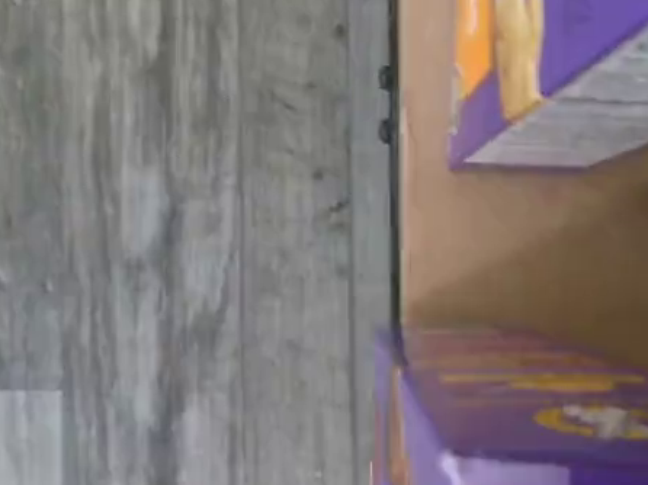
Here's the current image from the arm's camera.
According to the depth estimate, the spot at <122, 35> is 377 millimetres from the camera.
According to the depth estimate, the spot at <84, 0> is 377 millimetres from the camera.
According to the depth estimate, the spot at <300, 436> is 375 millimetres from the camera.
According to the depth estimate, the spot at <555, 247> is 310 millimetres from the camera.
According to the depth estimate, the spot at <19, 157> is 375 millimetres from the camera.
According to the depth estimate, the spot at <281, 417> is 375 millimetres from the camera.
